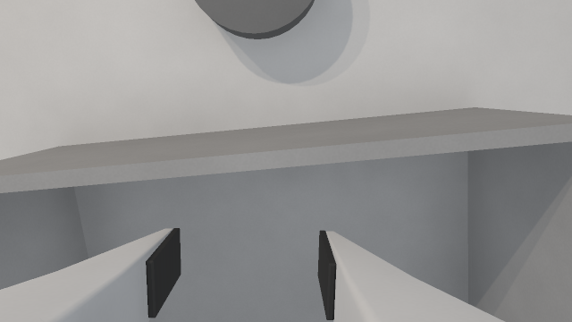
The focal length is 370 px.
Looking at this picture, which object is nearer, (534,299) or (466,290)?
(534,299)

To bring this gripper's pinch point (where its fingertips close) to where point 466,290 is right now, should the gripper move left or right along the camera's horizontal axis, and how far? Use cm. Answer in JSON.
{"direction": "right", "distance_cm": 11.1}

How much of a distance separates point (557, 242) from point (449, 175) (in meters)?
0.068

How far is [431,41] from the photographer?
0.183 m

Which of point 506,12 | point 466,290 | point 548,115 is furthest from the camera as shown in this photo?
point 466,290

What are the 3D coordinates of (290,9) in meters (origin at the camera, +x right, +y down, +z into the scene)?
(0.002, -0.067, 0.163)

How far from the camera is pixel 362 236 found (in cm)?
19.9

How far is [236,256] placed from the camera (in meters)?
0.202

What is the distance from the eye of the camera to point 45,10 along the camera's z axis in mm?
183

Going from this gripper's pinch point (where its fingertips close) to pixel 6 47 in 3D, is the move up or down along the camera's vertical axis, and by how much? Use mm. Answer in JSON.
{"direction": "up", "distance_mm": 87}

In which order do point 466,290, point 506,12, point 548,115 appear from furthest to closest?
point 466,290 → point 506,12 → point 548,115

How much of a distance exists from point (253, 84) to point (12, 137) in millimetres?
130

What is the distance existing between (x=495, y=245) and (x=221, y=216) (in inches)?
5.30

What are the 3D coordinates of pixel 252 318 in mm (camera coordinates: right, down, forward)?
(-19, 89, 209)

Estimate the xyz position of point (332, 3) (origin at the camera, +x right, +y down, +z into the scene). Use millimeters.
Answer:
(23, -77, 180)

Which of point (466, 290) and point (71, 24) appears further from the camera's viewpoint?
point (466, 290)

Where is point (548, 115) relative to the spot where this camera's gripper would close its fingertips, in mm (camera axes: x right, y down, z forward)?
(103, -46, 6)

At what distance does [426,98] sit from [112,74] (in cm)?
16.1

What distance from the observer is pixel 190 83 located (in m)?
0.188

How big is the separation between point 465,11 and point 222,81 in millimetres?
124

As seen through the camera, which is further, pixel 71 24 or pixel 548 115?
pixel 71 24

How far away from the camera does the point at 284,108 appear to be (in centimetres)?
19.0

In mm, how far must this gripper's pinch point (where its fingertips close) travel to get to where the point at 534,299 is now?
114

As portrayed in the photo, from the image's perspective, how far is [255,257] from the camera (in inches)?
7.95

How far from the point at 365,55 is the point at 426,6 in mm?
37

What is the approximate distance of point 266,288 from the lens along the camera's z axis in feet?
0.674

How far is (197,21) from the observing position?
0.599 ft
